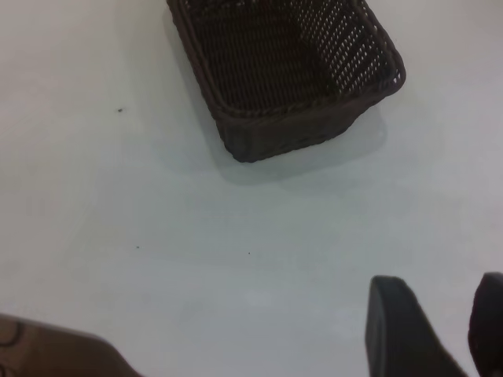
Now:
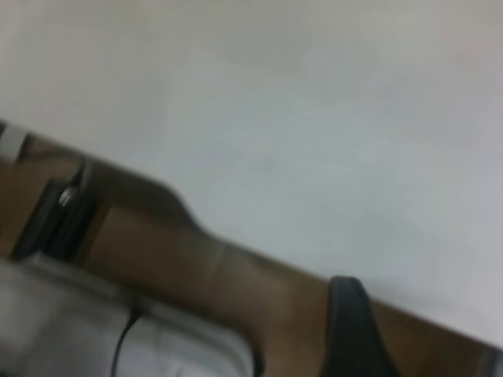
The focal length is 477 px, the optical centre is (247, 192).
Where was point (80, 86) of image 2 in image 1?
[16, 251]
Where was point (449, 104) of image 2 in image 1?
[346, 228]
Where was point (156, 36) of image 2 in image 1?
[88, 201]
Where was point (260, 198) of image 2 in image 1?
[195, 331]
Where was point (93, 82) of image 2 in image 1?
[28, 246]
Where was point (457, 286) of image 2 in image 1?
out of view
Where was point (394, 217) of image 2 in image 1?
[321, 331]
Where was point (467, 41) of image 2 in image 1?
[348, 179]
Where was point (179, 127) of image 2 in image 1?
[112, 276]
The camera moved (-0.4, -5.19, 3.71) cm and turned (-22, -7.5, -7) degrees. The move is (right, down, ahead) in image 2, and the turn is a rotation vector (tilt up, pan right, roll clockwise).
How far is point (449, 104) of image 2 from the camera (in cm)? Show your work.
Same point in image 1: (346, 228)
Lens distortion: small
With the camera's turn undone = (346, 228) rotated by (22, 7.5, 7) degrees = (426, 55)
Parallax in y = 55 - 104 = -49 px
Pixels from centre = 55 - 192 = -137 px
Depth = (focal length * move down - pixels from centre * move ahead) / parallax = (477 * (-5.19) - (-137) * 3.71) / (-49) = (-2475.63 - (-508.27)) / (-49) = -1967.36 / (-49) = 40.2 cm
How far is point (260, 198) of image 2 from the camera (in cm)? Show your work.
Same point in image 1: (195, 331)
Lens distortion: small
With the camera's turn undone = (195, 331) rotated by (22, 7.5, 7) degrees = (254, 141)
Parallax in y = 141 - 198 = -57 px
Pixels from centre = 141 - 192 = -51 px
Depth = (focal length * move down - pixels from centre * move ahead) / parallax = (477 * (-5.19) - (-51) * 3.71) / (-57) = (-2475.63 - (-189.21)) / (-57) = -2286.42 / (-57) = 40.1 cm
